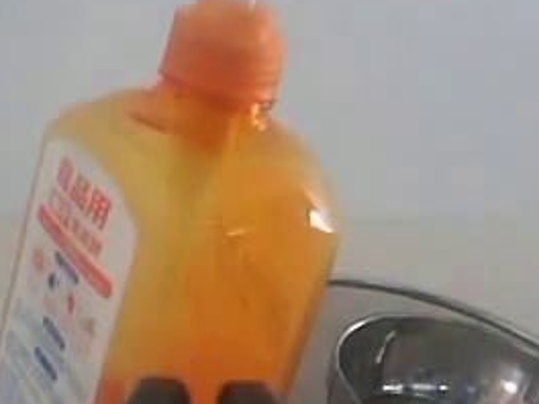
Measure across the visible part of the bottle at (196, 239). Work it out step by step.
True size ~ 9.7 cm
Edge pixels: (32, 197), (330, 274)
Size in the image = sqrt((330 - 32)**2 + (274 - 197)**2) = 308 px
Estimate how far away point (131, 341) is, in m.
0.28
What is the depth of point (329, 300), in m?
0.53
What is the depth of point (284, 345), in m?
0.31
